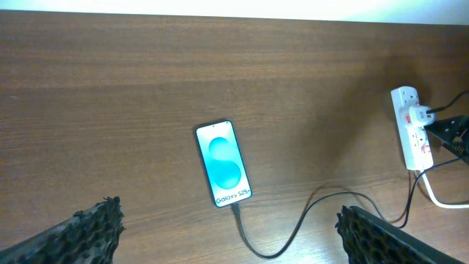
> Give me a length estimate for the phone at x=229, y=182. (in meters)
Somewhere around 0.157 meters.
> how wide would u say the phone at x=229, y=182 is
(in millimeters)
74 millimeters wide.
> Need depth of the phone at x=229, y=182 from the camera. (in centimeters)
It's 46.1 centimeters away.
